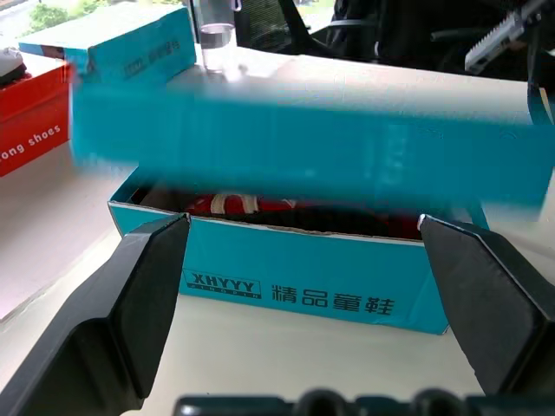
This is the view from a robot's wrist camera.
Prompt: does the surface at <177, 133> exceed 60 mm in distance from the camera
(yes/no)
Response: yes

Prompt: what's the real distance the shoes at pixel <247, 205> to the surface at <139, 297>
(Unit: mm) No need to be exact.
Response: 159 mm

Prompt: Work out how far the surface at <107, 82> is from the camera's viewpoint. (Unit: mm) No need to be exact.
Response: 389 mm

